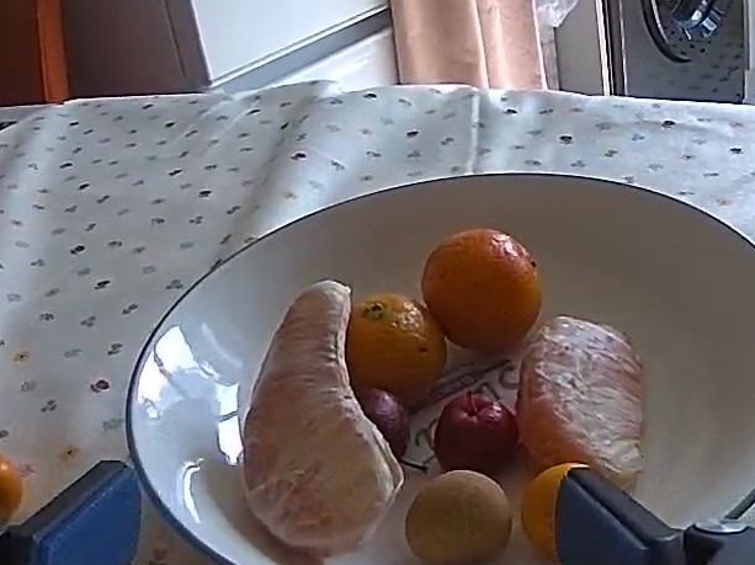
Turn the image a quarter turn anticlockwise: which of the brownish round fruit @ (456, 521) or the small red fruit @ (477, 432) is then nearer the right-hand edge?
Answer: the brownish round fruit
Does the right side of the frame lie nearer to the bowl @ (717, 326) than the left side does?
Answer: yes
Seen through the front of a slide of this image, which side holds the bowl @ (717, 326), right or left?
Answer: right
